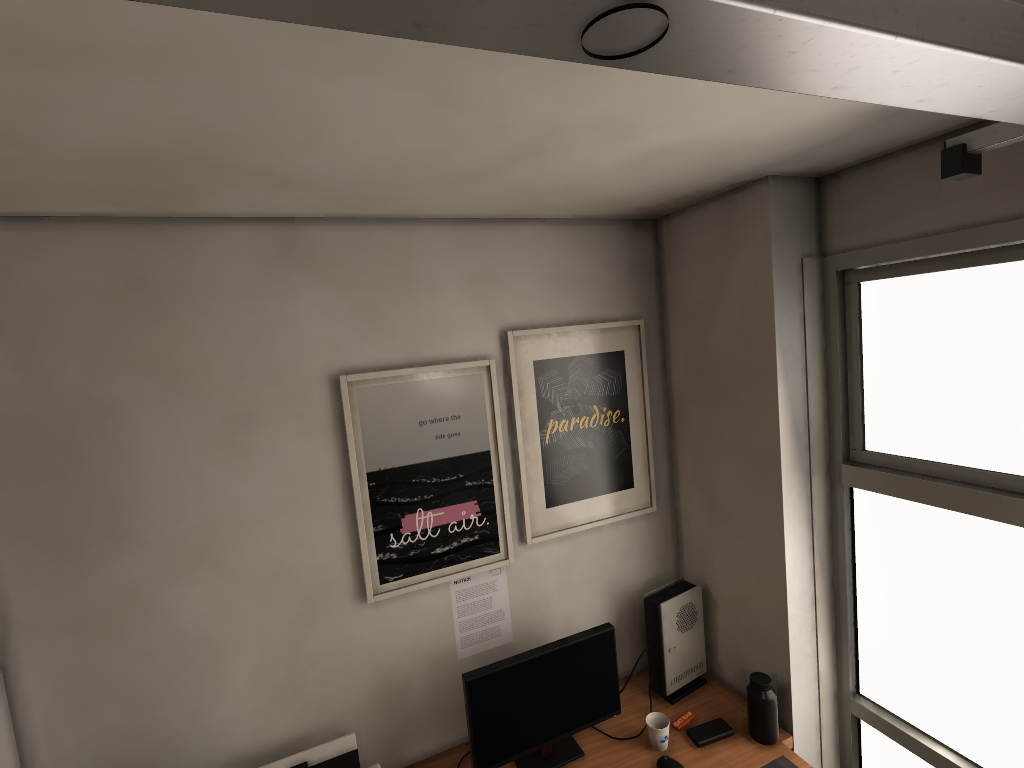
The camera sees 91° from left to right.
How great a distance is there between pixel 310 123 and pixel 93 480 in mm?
1128

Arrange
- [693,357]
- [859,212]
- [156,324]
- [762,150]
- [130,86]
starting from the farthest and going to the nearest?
1. [693,357]
2. [859,212]
3. [156,324]
4. [762,150]
5. [130,86]

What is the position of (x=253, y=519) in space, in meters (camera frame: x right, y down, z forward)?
(-0.765, 0.401, 1.483)

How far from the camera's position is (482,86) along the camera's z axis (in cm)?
82.4

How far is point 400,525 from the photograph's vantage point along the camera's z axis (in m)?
1.636

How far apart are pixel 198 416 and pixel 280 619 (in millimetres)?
659

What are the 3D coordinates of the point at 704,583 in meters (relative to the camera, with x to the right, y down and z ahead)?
(0.761, 0.788, 1.982)

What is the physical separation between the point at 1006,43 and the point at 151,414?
5.943 ft

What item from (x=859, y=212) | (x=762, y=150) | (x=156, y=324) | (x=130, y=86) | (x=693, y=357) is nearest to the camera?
(x=130, y=86)

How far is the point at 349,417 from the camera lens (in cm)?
154.7

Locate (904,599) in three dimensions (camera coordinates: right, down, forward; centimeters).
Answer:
(120.0, 65.9, 153.3)

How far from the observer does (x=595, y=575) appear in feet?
6.421

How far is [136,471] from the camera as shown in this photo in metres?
1.367

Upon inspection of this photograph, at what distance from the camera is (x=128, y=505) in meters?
1.363

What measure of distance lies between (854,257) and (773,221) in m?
0.262

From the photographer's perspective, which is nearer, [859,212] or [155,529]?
[155,529]

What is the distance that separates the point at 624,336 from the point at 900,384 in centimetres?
86.5

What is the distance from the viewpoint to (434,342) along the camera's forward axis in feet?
5.467

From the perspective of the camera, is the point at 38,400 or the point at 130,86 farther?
the point at 38,400

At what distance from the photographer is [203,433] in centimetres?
142.3

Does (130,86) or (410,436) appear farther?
(410,436)

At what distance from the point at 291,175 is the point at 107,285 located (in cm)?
62.9

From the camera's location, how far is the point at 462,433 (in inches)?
67.01
